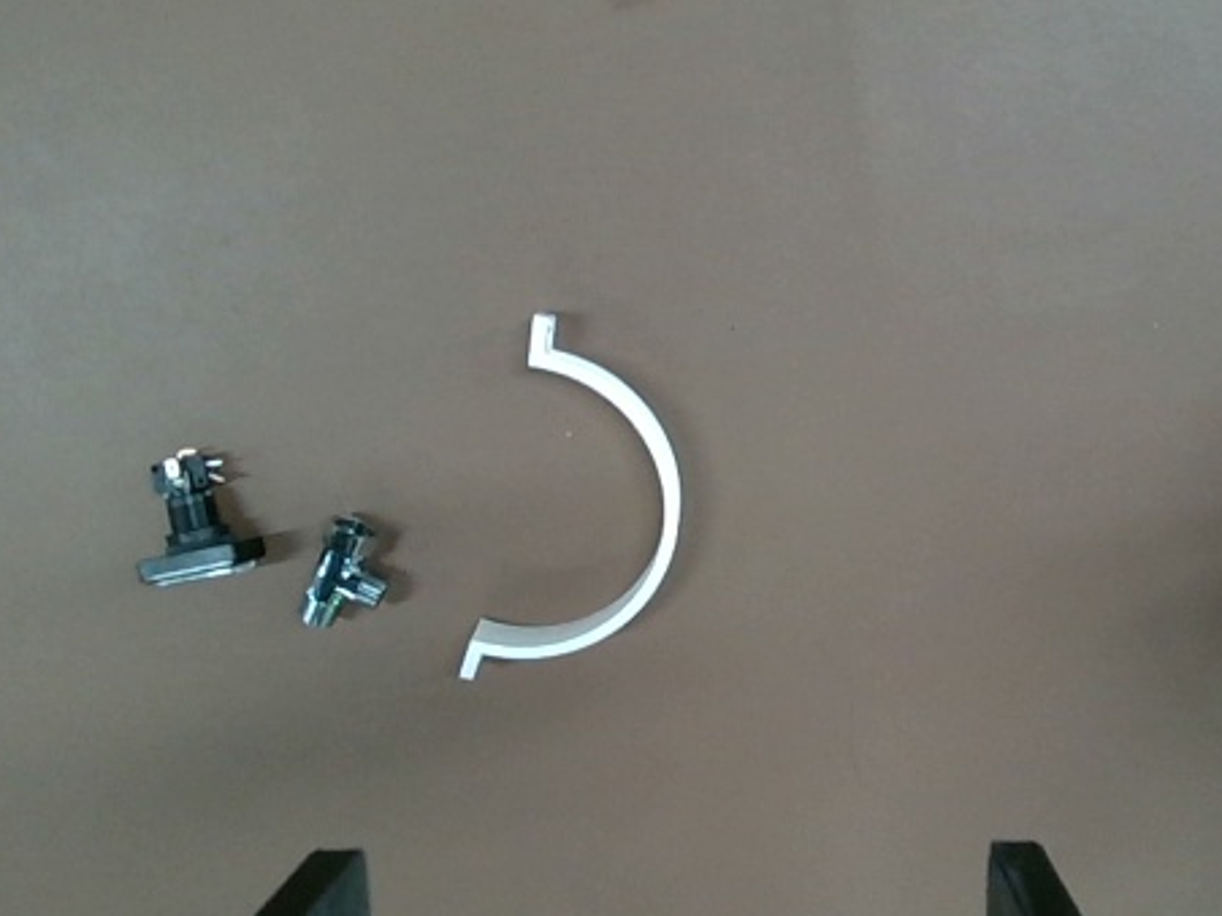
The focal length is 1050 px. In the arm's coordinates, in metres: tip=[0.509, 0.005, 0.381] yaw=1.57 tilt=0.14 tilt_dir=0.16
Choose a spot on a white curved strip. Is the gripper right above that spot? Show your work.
White curved strip: at (499, 638)
Where the gripper would land: (713, 425)
Error right in the image ≈ -0.116 m
Error up in the image ≈ -0.108 m
Image right, in the arm's axes = (cos(yaw), sin(yaw)) = (cos(1.57), sin(1.57)) = (0.001, 1.000)
Image up, in the arm's axes = (-sin(yaw), cos(yaw)) = (-1.000, 0.001)
Move = error right × image right + error up × image up = -0.116 × (0.001, 1.000) + (-0.108) × (-1.000, 0.001) = (0.108, -0.116) m
Target = tip + move = (0.509, 0.005) + (0.108, -0.116) = (0.617, -0.111) m
Distance to move = √(0.108² + (-0.116)²) = 0.158 m
Lined up (within 0.02 m)? 0.158 ≥ 0.02, so no
